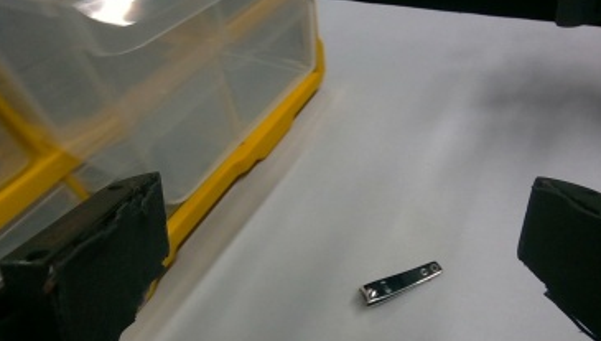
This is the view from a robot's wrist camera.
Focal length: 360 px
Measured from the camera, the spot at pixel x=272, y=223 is 27.8 cm away.
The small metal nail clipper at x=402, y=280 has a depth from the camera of 22.4 cm.
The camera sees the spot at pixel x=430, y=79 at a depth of 38.0 cm.
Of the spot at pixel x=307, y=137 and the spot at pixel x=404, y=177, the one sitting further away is the spot at pixel x=307, y=137.
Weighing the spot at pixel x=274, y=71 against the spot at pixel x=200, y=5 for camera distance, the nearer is the spot at pixel x=200, y=5.
